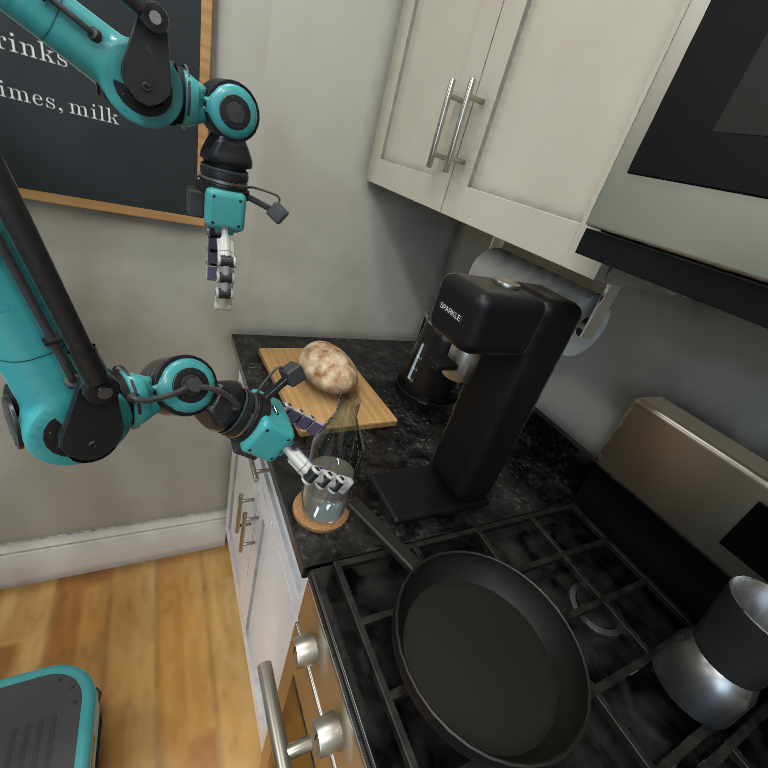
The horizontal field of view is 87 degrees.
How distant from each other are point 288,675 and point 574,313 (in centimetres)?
75.1

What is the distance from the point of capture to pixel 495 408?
658 millimetres

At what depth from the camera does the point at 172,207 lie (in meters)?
0.91

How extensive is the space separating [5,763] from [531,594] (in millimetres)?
1092

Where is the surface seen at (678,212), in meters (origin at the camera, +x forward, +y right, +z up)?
(0.365, 0.266, 0.155)

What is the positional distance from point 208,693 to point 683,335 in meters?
1.51

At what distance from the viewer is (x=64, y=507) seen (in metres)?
1.23

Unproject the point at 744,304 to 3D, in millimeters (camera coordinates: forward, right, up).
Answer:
(331, 295, 65)

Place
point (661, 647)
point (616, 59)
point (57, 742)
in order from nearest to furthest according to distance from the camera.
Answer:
point (616, 59)
point (661, 647)
point (57, 742)

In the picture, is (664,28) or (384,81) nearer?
(664,28)

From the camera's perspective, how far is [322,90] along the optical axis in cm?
92.6

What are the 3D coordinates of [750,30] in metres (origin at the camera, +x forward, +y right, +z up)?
(0.317, 0.288, 0.277)

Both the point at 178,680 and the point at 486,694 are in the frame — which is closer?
the point at 486,694

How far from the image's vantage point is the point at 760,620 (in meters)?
0.52

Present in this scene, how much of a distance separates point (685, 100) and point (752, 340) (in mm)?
469

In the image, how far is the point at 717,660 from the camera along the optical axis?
0.49m

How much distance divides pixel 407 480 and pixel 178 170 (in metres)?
0.82

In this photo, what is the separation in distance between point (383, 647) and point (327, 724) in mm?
102

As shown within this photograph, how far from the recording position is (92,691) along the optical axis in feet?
3.08

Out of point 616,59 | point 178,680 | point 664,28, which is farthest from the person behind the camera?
point 178,680

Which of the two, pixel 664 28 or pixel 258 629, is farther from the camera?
pixel 258 629

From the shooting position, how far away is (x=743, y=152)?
0.32 metres

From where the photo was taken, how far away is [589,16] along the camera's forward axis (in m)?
0.52
